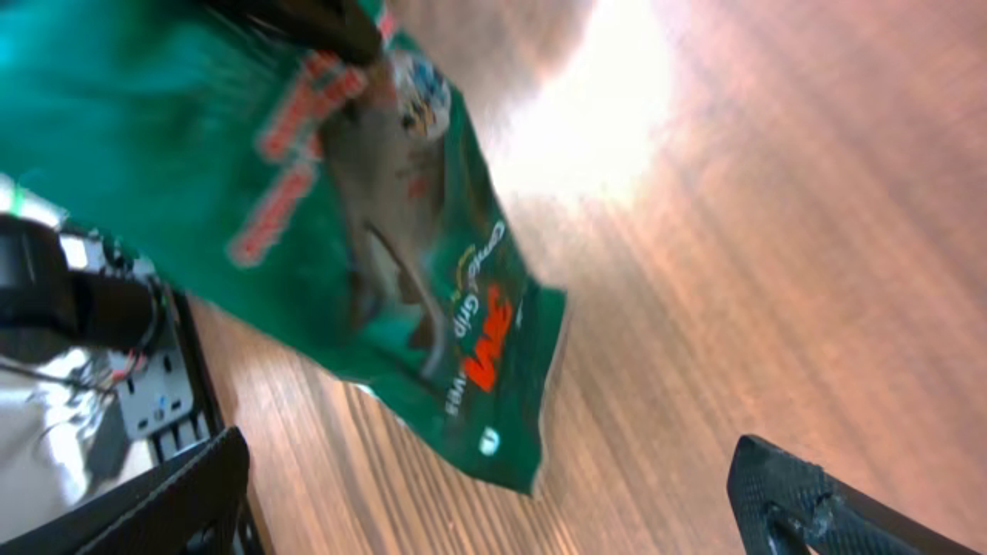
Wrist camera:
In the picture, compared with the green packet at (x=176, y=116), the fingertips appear lower.
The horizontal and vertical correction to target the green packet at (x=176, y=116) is 7 cm left and 6 cm up.
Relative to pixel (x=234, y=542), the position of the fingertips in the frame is higher.
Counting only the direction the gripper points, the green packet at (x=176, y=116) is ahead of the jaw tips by 5 cm.
